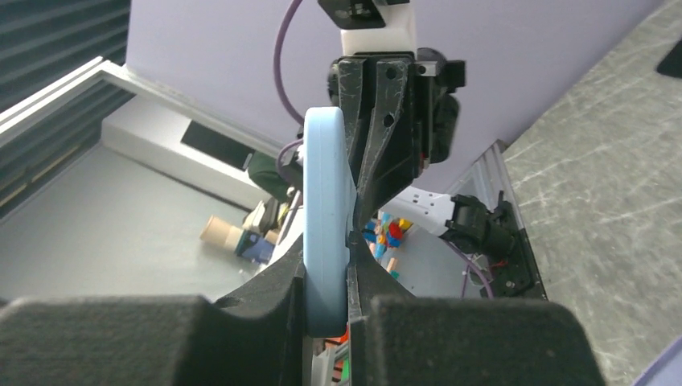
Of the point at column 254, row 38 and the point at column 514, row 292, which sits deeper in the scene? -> the point at column 254, row 38
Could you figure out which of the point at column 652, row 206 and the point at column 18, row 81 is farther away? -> the point at column 18, row 81
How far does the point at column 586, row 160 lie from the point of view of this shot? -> approx. 22.6 inches
